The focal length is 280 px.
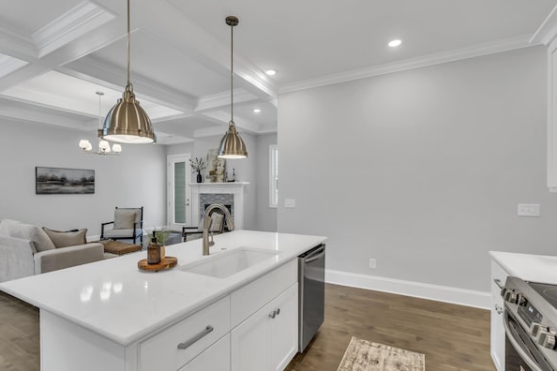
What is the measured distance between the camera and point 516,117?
9.66ft

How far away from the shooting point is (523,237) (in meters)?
2.91

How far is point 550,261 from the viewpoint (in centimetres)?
185

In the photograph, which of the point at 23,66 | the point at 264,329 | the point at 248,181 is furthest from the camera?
the point at 248,181

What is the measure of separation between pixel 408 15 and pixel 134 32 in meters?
2.47

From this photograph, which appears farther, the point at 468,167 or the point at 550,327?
the point at 468,167

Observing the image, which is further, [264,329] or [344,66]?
[344,66]

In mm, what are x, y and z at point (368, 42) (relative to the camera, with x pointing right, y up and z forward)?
(940, 1488, 2959)

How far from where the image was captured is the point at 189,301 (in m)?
1.12

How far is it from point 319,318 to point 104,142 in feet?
15.1

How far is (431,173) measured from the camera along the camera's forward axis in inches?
130

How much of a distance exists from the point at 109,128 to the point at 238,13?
1.74 metres

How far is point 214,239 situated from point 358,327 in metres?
1.60

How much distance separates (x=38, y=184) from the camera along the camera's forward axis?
221 inches

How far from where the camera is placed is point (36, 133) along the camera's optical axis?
562 centimetres

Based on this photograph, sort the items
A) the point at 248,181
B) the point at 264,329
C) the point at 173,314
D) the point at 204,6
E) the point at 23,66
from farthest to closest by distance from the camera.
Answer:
the point at 248,181 → the point at 23,66 → the point at 204,6 → the point at 264,329 → the point at 173,314

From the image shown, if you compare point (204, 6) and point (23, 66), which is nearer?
point (204, 6)

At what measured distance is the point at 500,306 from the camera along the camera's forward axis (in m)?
1.76

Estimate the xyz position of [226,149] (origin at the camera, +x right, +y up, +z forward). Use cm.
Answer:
(-43, 29, 228)

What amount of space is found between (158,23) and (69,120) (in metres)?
4.98

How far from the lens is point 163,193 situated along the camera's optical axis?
330 inches

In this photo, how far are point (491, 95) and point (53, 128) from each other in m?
7.62

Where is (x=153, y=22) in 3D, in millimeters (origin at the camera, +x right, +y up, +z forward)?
(-1014, 1313, 2252)
